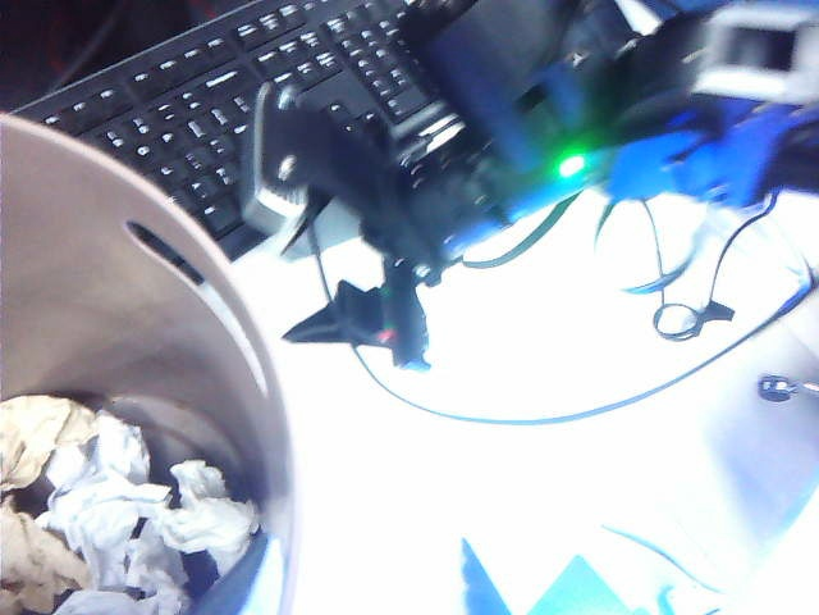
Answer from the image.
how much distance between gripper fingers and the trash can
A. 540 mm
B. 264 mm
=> B
